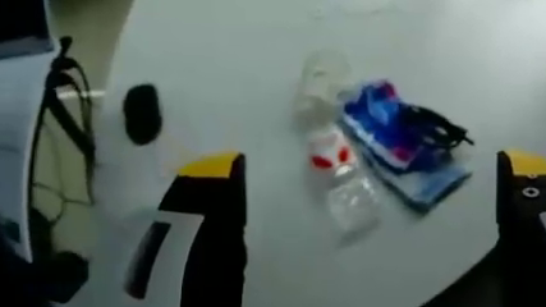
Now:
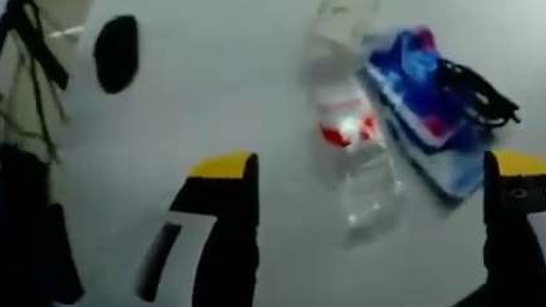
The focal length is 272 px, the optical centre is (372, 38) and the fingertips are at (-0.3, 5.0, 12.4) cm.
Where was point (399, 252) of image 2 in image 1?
[381, 249]
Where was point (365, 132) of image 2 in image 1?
[345, 158]
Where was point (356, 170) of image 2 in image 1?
[341, 188]
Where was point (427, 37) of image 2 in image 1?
[388, 88]
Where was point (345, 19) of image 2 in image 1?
[324, 81]
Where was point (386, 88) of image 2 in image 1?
[359, 131]
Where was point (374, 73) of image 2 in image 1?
[348, 120]
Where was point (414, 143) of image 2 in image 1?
[385, 167]
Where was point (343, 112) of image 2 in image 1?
[326, 145]
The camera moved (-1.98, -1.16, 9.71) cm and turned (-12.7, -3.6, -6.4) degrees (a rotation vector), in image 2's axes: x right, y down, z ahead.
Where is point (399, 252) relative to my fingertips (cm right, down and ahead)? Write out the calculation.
Match in image 1: (381, 249)
Lens distortion: large, but it has little effect on this depth
With the camera's turn undone = (381, 249) rotated by (12.7, 3.6, 6.4) degrees = (378, 166)
Shift in y = 166 − 252 = -86 px
Pixels from centre = 166 − 38 = 128 px
Depth = (focal length × move down − pixels from centre × move ahead) / shift = (272 × (-1.16) − 128 × 9.71) / (-86) = (-315.52 − 1242.88) / (-86) = -1558.4 / (-86) = 18.1 cm
Right of the camera ≈ 2.4 cm
Down from the camera ≈ 18.6 cm
From the fingertips = (right, down, depth) − fingertips = (2.4, 18.6, 18.1) − (-0.3, 5.0, 12.4) = (2.7, 13.6, 5.7) cm
Would closing now pinch that exact spot? no
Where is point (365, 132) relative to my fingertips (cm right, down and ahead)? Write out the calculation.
Match in image 1: (345, 158)
Lens distortion: too large to triangulate
Estimated depth ≈ 20.9 cm
Right of the camera ≈ -0.6 cm
Down from the camera ≈ 7.5 cm
From the fingertips = (right, down, depth) − fingertips = (-0.6, 7.5, 20.9) − (-0.3, 5.0, 12.4) = (-0.3, 2.5, 8.5) cm
Would closing now pinch that exact spot? no
